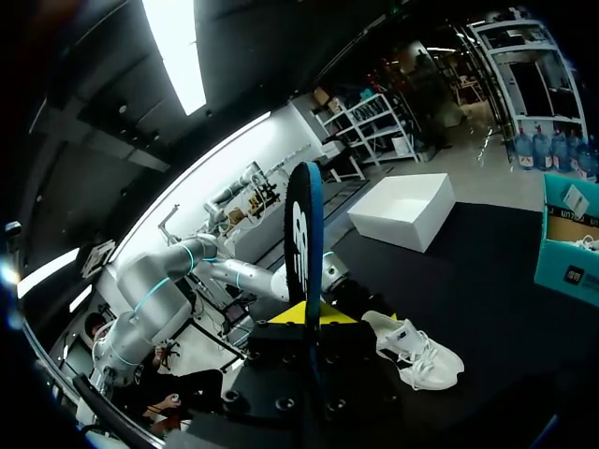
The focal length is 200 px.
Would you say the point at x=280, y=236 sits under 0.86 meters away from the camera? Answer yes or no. no
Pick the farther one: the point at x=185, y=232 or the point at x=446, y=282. point at x=185, y=232
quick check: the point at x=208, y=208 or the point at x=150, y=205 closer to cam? point at x=208, y=208
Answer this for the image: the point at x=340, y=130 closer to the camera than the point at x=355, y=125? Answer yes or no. no
